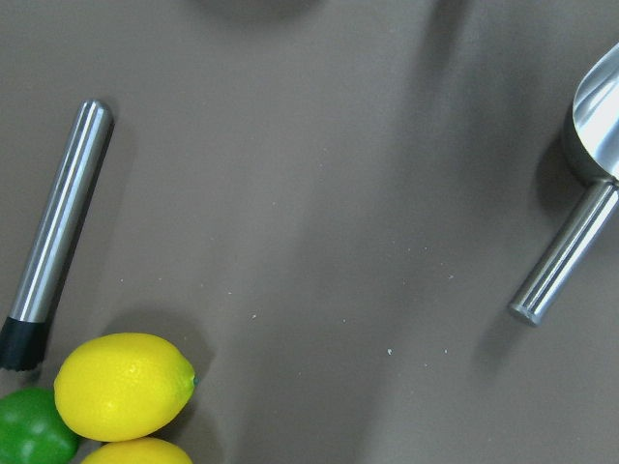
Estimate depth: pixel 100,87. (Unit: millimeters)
approximately 361 millimeters
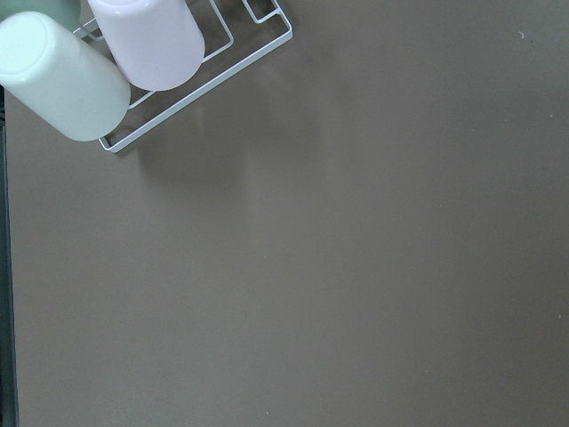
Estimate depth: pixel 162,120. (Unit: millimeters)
approximately 431 millimeters
